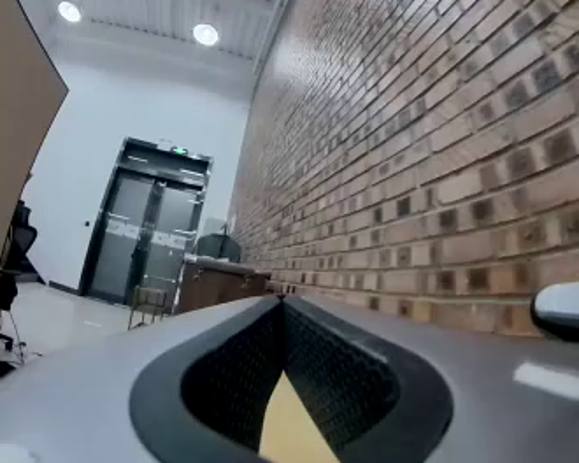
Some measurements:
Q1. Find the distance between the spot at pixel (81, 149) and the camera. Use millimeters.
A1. It's about 4106 millimeters away.

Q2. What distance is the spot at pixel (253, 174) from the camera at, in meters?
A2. Around 2.931 meters.

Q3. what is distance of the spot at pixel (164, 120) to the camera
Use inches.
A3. Depth: 186.4 inches.

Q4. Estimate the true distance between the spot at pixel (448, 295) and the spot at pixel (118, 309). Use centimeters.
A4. That's roughly 499.4 centimeters.

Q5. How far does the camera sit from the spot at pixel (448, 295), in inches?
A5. Close to 19.2 inches.

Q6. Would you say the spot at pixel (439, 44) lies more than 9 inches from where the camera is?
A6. yes

